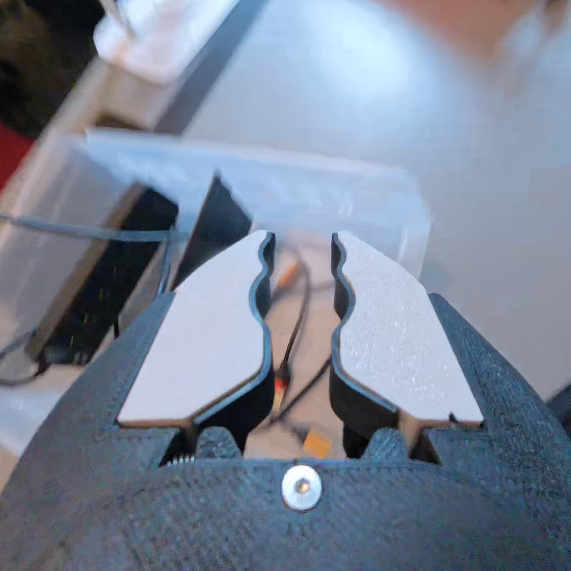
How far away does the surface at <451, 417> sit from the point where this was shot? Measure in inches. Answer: 2.5 in or so.
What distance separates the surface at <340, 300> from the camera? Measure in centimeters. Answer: Estimated at 10.5 cm.
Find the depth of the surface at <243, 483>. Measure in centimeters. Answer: Looks like 5.3 cm.
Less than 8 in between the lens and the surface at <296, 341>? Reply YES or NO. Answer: NO
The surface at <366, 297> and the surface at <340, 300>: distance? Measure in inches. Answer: roughly 0.5 in
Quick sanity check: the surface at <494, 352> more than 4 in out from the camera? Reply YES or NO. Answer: NO
